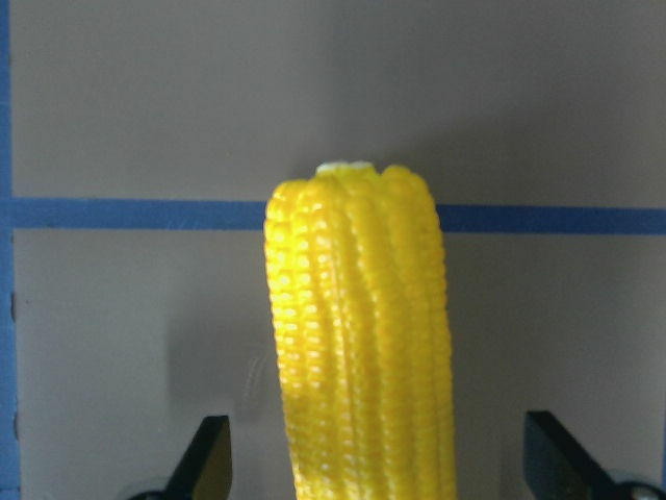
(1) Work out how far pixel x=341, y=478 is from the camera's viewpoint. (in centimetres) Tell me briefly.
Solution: From the lens, pixel x=341, y=478 is about 12.9 centimetres away.
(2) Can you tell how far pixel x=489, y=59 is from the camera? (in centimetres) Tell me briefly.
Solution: The camera sees pixel x=489, y=59 at a depth of 17.1 centimetres.
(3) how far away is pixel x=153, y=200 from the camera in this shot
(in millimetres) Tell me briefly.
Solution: Pixel x=153, y=200 appears at a camera distance of 163 millimetres.
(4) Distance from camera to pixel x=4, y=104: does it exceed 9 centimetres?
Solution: yes
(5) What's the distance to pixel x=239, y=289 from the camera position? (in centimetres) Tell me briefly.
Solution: Relative to the camera, pixel x=239, y=289 sits at a depth of 16.8 centimetres.
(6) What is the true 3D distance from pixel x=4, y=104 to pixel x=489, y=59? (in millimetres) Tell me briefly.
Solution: The Euclidean distance from pixel x=4, y=104 to pixel x=489, y=59 measures 164 millimetres.
